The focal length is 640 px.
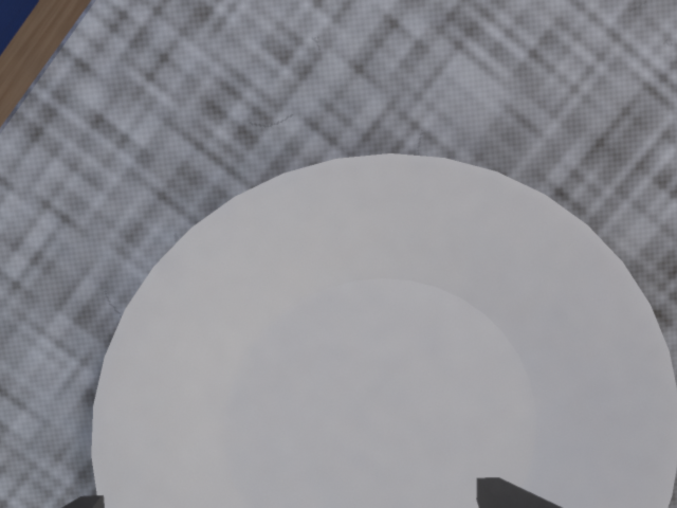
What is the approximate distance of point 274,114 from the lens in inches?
8.54

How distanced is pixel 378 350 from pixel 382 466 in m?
0.043

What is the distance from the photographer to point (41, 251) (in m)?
0.217

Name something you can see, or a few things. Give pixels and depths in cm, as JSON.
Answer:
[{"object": "plate", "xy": [386, 352], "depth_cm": 22.7}]

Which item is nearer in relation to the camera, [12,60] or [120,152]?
[120,152]

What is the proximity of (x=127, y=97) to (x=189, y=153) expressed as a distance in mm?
28

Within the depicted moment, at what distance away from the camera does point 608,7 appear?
0.724 feet

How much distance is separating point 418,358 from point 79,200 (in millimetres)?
129

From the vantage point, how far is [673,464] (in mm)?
223

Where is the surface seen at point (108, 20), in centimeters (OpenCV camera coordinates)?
(-7.6, -7.7, 20.9)

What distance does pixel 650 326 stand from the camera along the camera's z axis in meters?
0.216

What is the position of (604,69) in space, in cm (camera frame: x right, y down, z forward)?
(9.0, -6.2, 22.3)

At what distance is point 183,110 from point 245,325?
76 millimetres

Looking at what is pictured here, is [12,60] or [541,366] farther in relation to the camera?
[12,60]

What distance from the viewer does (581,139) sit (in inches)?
8.89

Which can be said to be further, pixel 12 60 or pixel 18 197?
pixel 12 60

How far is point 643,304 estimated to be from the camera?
215 mm

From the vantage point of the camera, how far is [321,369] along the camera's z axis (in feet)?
0.740
